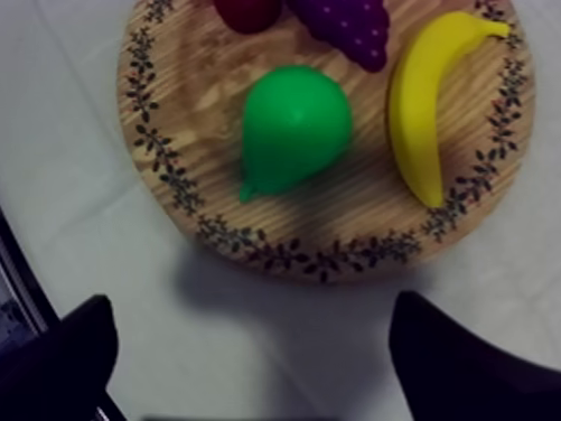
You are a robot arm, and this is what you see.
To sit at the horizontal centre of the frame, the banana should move left.
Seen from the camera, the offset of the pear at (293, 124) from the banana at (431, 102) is 3.3 inches left, 0.7 inches down and 0.4 inches back.
